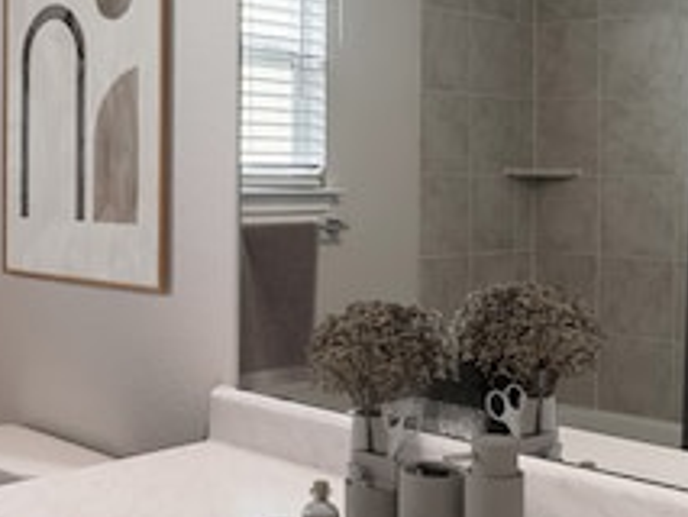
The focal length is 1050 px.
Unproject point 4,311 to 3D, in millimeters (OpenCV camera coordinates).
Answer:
(-771, 121, 2318)

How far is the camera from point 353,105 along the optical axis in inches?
65.9

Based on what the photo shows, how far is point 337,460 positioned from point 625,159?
2.08ft

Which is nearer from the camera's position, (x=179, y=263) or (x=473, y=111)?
(x=473, y=111)

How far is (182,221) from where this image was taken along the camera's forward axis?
1.92 meters

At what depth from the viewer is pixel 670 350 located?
1.35 m

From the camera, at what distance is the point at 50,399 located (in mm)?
2206

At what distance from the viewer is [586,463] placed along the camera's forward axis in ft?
4.56

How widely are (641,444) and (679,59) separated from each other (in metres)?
0.47

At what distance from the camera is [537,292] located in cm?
141

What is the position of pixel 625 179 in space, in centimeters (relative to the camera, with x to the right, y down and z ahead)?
(35, -10, 137)

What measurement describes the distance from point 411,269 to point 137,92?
700mm

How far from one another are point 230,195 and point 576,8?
0.69 meters

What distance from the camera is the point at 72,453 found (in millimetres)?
2077

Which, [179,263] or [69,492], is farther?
[179,263]

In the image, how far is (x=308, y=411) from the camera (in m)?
1.70

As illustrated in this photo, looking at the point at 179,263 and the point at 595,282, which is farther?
the point at 179,263

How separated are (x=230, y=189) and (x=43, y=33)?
2.13 feet

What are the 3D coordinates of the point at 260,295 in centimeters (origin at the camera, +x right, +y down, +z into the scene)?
(-15, 6, 181)

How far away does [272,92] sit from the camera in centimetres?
176

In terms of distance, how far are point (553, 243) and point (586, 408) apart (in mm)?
219
